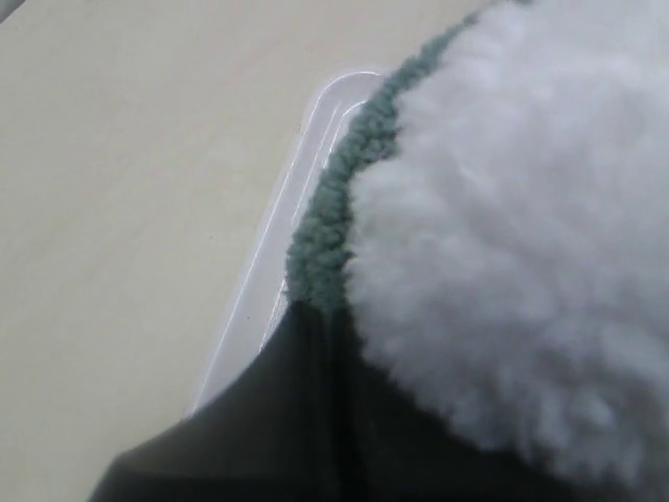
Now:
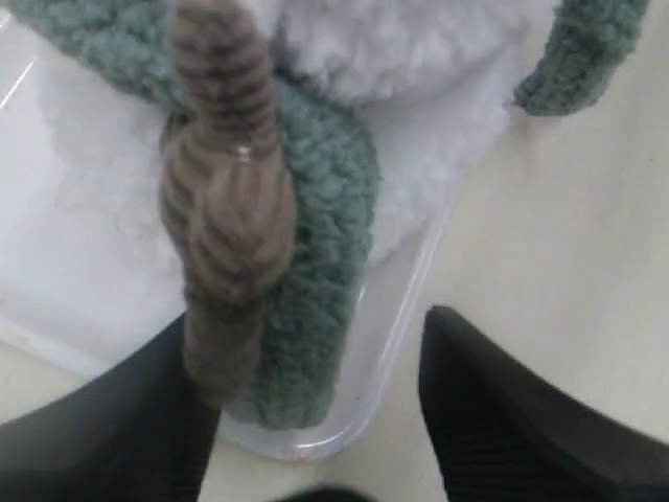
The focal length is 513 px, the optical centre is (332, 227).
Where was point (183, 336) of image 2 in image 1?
on the gripper
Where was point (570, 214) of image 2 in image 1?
out of view
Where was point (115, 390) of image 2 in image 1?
on the gripper
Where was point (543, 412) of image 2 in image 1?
on the gripper
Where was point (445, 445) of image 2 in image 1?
on the gripper
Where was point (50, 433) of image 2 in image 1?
on the gripper
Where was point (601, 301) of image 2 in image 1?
out of view
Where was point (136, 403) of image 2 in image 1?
on the gripper
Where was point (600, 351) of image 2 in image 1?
out of view
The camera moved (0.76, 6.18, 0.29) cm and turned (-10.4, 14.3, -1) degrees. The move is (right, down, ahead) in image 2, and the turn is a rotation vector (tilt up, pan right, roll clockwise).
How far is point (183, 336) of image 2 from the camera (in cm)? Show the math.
In image 1: it moves with the camera, so can't triangulate
Depth ≈ 9.5 cm
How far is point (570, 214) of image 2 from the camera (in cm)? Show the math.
In image 1: out of view, so can't triangulate
Depth ≈ 23.5 cm
